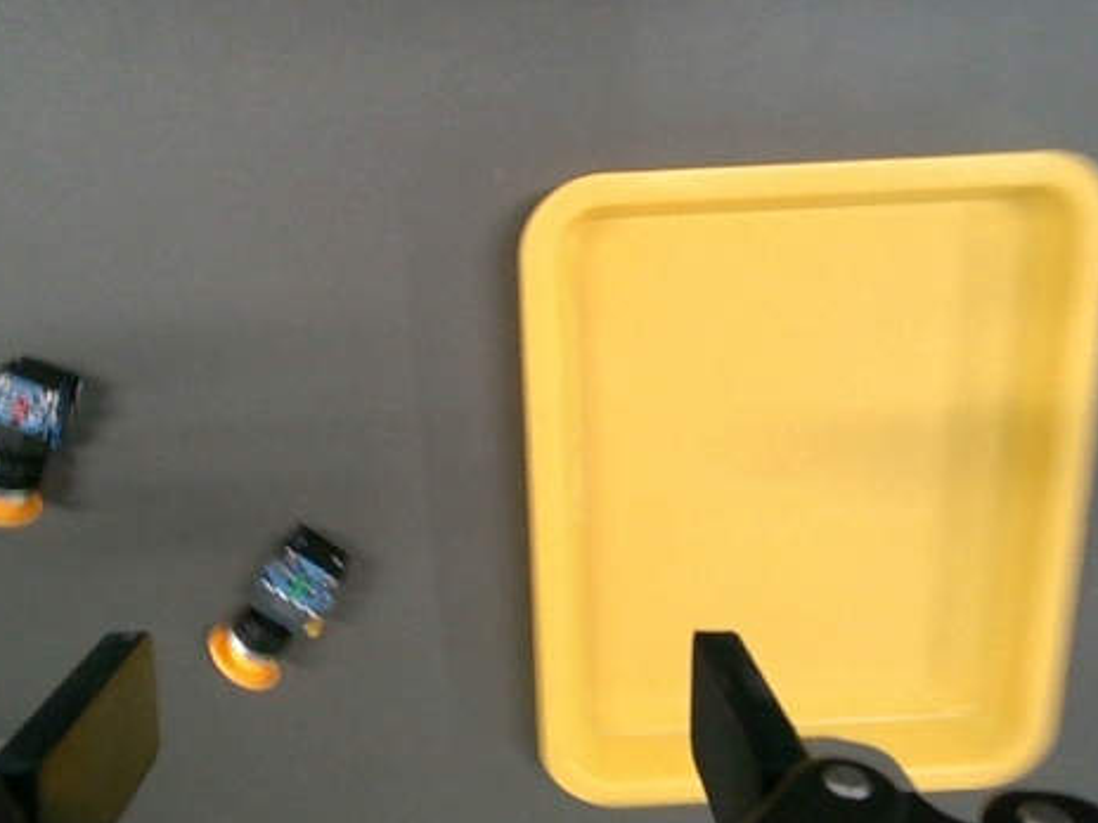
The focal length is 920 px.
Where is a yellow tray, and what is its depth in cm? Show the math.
Location: (815, 379)
Opposite edges: (531, 490), (1091, 468)
Size in the image = √((1091 − 531)² + (490 − 468)²) = 560 px
Real size ≈ 27.0 cm
Distance = focal length × real size / size in the image = 920 × 27.0 / 560 = 44.4 cm
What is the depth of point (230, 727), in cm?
51.2
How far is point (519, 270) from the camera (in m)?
0.440
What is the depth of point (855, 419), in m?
0.456
